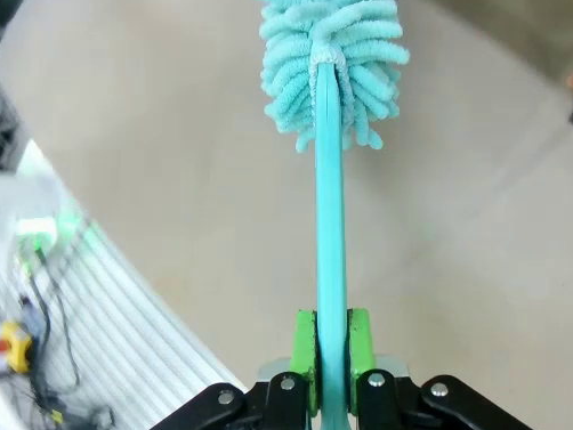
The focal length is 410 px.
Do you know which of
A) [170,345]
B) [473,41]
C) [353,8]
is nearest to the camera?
[353,8]

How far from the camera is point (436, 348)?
12.93 inches

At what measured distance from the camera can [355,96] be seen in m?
0.16

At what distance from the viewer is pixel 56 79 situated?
0.51 m

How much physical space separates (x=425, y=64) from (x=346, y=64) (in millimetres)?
232

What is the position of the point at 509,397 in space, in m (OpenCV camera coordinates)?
(0.196, 0.163, 0.302)

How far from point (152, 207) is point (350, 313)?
34.4 cm

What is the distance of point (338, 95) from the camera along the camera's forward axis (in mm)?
144

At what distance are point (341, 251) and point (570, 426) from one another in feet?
1.10

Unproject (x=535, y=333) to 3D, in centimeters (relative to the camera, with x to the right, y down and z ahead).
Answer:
(21.2, 10.3, 29.7)

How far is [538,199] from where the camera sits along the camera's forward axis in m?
0.30

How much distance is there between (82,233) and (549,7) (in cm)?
73.4

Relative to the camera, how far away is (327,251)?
5.20 inches

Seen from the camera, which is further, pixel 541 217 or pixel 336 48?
pixel 541 217

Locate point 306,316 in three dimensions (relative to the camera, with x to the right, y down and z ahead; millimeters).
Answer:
(7, 34, 136)

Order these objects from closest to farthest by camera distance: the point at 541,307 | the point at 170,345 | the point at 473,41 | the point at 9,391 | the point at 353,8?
the point at 353,8
the point at 541,307
the point at 473,41
the point at 170,345
the point at 9,391

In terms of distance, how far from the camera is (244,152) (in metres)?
0.40

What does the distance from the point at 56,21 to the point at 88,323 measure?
505mm

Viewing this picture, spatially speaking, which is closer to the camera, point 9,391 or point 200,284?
point 200,284

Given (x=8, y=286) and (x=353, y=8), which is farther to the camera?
(x=8, y=286)

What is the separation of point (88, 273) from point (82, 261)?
0.077ft

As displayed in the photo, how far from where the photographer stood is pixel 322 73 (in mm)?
141

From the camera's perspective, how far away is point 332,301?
5.08 inches
